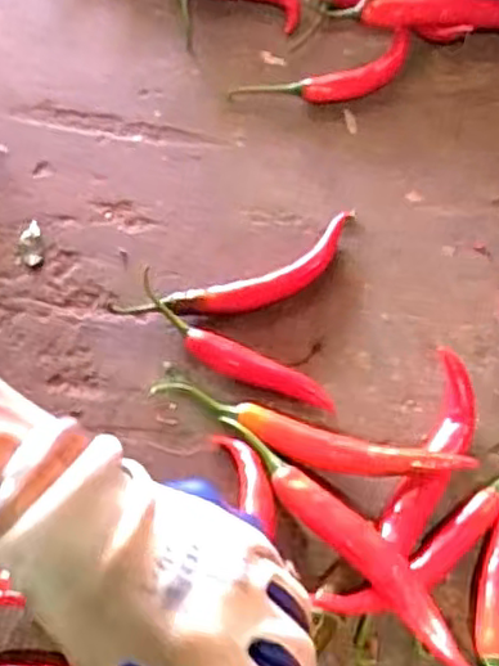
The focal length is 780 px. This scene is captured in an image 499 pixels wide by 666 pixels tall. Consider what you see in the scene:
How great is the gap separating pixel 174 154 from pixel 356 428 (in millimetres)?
234

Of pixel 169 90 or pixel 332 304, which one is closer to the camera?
pixel 332 304

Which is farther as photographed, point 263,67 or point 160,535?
point 263,67

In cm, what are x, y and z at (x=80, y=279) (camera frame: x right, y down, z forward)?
(-10.7, -3.5, 50.0)

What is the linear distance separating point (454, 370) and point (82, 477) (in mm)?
219

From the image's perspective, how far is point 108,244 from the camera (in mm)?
508

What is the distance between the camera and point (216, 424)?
1.464 feet

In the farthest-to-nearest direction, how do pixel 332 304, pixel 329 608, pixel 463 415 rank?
1. pixel 332 304
2. pixel 463 415
3. pixel 329 608

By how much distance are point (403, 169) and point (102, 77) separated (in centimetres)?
24.0

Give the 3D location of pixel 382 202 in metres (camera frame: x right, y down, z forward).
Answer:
(0.089, -0.088, 0.515)

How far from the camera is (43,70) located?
593 mm

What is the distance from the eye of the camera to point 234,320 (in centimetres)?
47.3

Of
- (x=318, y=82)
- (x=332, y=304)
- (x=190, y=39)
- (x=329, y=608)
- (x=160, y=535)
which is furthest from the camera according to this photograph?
(x=190, y=39)

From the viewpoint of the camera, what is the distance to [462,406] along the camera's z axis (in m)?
0.43

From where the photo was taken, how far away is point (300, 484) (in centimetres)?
40.8

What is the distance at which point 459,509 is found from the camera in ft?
1.37

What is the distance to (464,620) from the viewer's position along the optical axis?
0.41 m

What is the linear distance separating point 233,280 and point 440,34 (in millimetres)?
261

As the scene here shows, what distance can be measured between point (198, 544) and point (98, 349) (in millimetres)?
193

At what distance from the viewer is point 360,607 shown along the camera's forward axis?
0.39 m

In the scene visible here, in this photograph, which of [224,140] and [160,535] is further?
[224,140]

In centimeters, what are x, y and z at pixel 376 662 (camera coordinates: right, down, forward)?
(6.3, 16.1, 39.9)

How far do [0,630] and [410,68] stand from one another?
45.2 cm
